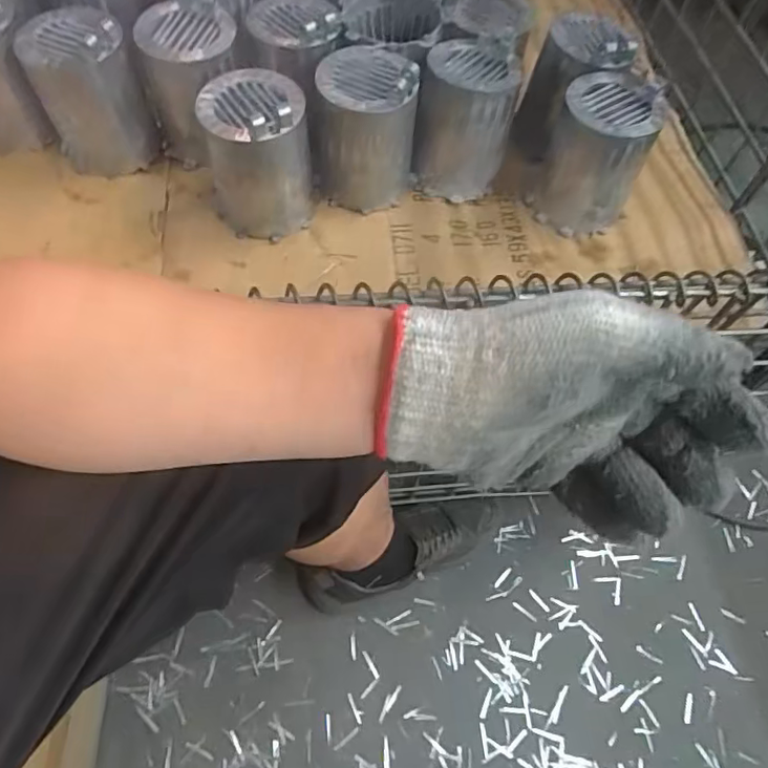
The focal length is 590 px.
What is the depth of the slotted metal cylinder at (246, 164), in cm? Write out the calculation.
Edge pixels: (246, 68), (262, 239)
True span ≈ 15.3 cm
Span in pixels = sqrt((262 - 246)^2 + (239 - 68)^2) = 172 px
Distance = focal length * true span / span in pixels = 590 * 15.3 / 172 = 52.5 cm
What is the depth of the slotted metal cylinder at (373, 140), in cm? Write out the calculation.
Edge pixels: (366, 46), (366, 213)
True span ≈ 15.4 cm
Span in pixels = 213 - 46 = 167 px
Distance = focal length * true span / span in pixels = 590 * 15.4 / 167 = 54.4 cm
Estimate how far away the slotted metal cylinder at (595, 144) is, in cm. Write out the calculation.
Edge pixels: (633, 72), (556, 231)
True span ≈ 16.0 cm
Span in pixels = sqrt((633 - 556)^2 + (231 - 72)^2) = 177 px
Distance = focal length * true span / span in pixels = 590 * 16.0 / 177 = 53.3 cm
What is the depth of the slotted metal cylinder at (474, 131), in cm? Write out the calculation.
Edge pixels: (479, 40), (446, 200)
True span ≈ 15.6 cm
Span in pixels = sqrt((479 - 446)^2 + (200 - 40)^2) = 163 px
Distance = focal length * true span / span in pixels = 590 * 15.6 / 163 = 56.5 cm
